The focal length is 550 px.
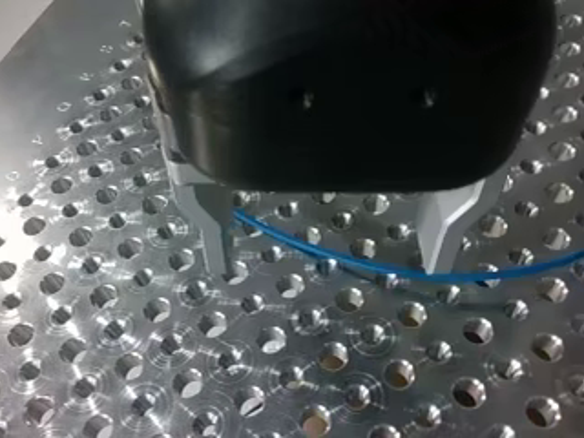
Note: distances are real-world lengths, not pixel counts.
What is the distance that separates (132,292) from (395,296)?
8.8cm

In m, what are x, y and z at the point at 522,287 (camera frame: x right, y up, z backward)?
(0.073, -0.022, -0.177)

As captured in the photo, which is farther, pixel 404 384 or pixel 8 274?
pixel 8 274

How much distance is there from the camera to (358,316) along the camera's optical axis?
17.6 cm

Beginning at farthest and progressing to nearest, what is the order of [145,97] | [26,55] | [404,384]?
[26,55], [145,97], [404,384]

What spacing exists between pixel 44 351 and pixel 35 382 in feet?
0.03

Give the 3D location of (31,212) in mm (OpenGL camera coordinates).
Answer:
(-99, 2, -212)

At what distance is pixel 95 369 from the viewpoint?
17.2cm

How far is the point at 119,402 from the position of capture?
166 millimetres

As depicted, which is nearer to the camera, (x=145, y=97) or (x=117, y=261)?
(x=117, y=261)

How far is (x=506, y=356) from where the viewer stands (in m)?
0.17

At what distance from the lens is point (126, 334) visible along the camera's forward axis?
17.9 centimetres

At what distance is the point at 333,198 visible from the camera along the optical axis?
203 mm

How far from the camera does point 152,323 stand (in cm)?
18.0

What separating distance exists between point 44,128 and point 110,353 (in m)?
0.11

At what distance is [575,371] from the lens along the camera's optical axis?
0.16m

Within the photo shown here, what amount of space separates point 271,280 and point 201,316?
26mm

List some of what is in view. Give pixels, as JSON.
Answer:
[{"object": "cable", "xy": [351, 261]}]
